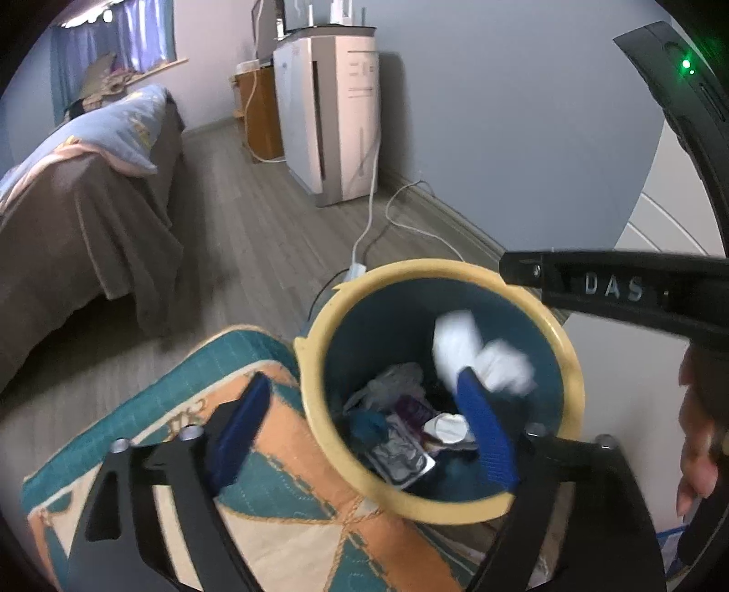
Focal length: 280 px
What's the depth to the point at x=162, y=195?
76.4 cm.
What's the depth to the point at x=392, y=66?
64.7 cm.
What's the depth to the point at x=598, y=375?
31.7 cm.
